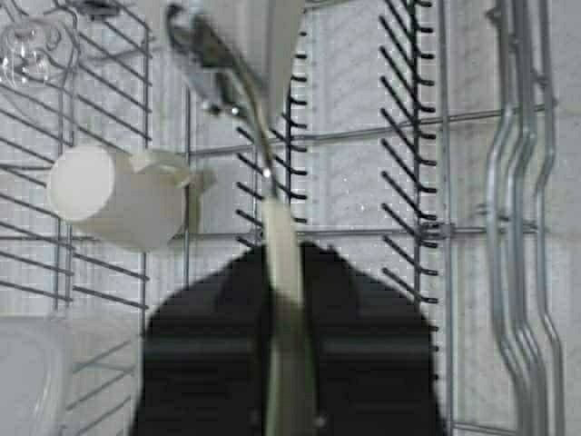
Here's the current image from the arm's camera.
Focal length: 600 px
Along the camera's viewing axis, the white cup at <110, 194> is 40.7cm out.
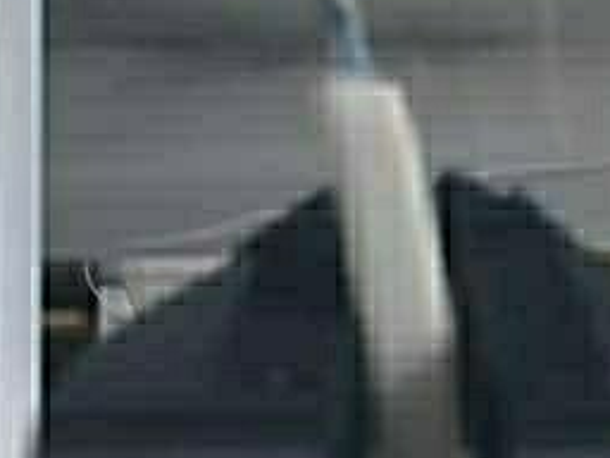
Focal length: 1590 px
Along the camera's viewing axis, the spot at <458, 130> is 190.9cm out.
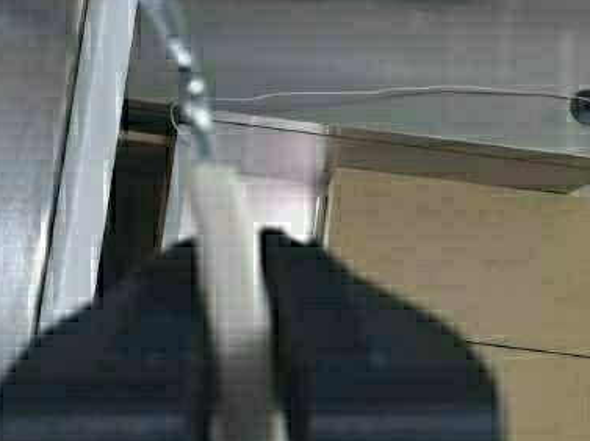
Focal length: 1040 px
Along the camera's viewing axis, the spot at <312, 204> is 223.8cm out.
